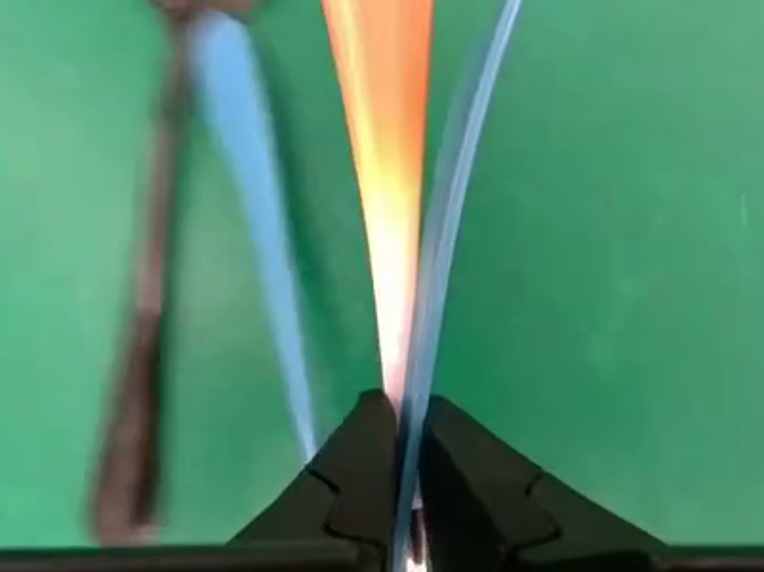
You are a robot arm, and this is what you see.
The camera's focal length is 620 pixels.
The approach-axis offset between the TCP and the blue-handled spoon at (462, 172) is four centimetres.
The end effector points straight at the blue-handled spoon at (462, 172) after shifting one centimetre right and four centimetres up.
Aiming the tool tip at the orange-handled spoon at (382, 176) without moving forward requires zero centimetres left and four centimetres up.
